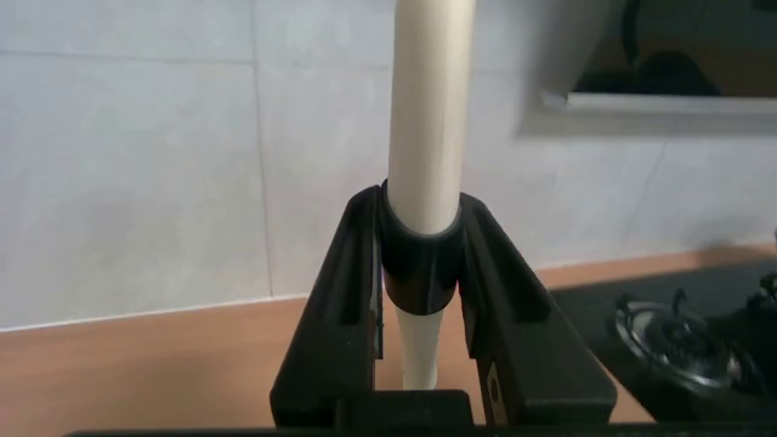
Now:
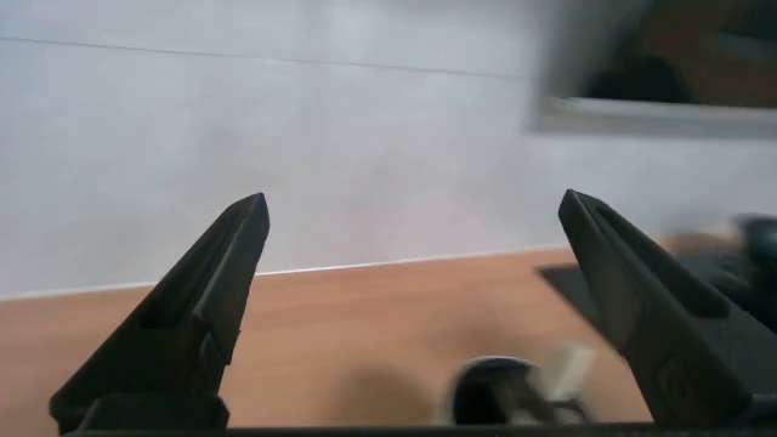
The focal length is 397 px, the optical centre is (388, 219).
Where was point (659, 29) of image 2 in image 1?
[670, 9]
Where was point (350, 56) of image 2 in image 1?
[296, 54]
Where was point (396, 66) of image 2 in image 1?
[353, 63]
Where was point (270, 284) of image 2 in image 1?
[223, 317]
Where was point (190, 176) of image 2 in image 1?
[119, 198]
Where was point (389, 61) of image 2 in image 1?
[343, 58]
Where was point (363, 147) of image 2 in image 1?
[322, 159]
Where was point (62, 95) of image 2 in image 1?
out of view
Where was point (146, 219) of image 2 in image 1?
[74, 247]
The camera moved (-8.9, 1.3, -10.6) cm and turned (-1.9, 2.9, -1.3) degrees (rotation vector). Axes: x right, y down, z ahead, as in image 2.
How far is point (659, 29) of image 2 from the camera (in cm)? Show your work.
Match in image 1: (670, 9)
Lens distortion: small
With the camera's turn undone = (670, 9) rotated by (1.9, -2.9, 1.3) degrees = (650, 6)
Parallax in y = 6 − 29 = -23 px
Pixels from centre = 6 − 219 = -213 px
Depth = (focal length × move down − pixels from centre × move ahead) ÷ parallax = (397 × 1.3 − (-213) × (-10.6)) ÷ (-23) = (516.1 − 2257.8) ÷ (-23) = -1741.7 ÷ (-23) = 75.7 cm
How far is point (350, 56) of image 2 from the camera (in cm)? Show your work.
Match in image 1: (296, 54)
Lens distortion: small
With the camera's turn undone = (296, 54) rotated by (1.9, -2.9, 1.3) degrees = (277, 34)
Parallax in x = 277 − 350 = -73 px
Pixels from centre = 277 − 388 = -111 px
Depth = (focal length × move right − pixels from centre × move ahead) ÷ parallax = (397 × (-8.9) − (-111) × (-10.6)) ÷ (-73) = (-3533.3 − 1176.6) ÷ (-73) = -4709.9 ÷ (-73) = 64.5 cm
